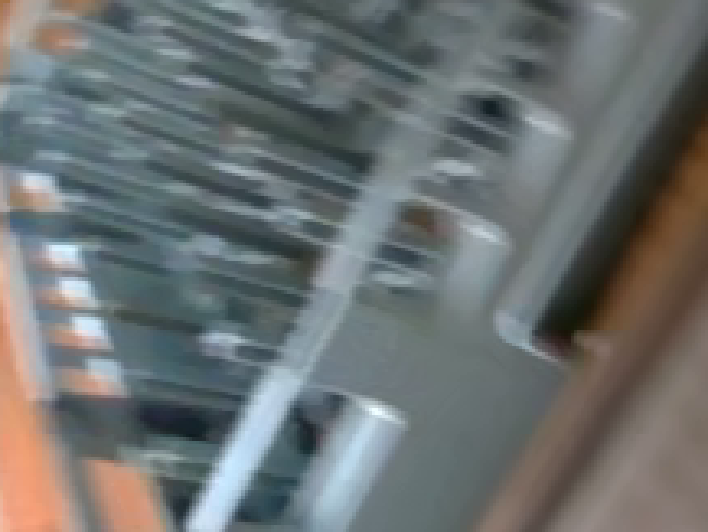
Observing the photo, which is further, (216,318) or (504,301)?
(216,318)

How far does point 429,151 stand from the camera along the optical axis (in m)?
0.31

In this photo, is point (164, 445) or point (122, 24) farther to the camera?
point (122, 24)

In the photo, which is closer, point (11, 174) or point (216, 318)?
point (216, 318)

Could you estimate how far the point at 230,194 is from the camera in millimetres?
572

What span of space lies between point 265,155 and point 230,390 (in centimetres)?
12.0

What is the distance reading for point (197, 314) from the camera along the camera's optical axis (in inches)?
22.81

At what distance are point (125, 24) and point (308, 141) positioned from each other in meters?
0.25

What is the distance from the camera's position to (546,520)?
0.36 metres

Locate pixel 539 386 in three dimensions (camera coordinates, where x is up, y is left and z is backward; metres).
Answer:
(-0.041, -0.065, -0.368)

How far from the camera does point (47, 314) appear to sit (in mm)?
562

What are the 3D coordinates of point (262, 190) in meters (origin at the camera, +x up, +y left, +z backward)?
(0.039, 0.046, -0.549)

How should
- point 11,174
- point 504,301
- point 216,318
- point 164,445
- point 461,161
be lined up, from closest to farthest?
point 461,161 → point 504,301 → point 164,445 → point 216,318 → point 11,174

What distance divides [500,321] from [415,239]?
0.04 m

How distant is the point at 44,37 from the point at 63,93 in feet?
0.13

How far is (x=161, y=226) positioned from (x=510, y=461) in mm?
306

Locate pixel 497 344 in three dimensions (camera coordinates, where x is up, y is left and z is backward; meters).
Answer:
(-0.025, -0.048, -0.352)

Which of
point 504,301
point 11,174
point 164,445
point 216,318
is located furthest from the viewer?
point 11,174

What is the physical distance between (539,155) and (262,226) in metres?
0.25

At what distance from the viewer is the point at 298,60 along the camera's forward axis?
55.1 centimetres

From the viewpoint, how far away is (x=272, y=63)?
0.57 meters

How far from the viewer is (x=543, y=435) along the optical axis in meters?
0.37

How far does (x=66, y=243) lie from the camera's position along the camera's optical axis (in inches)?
24.89
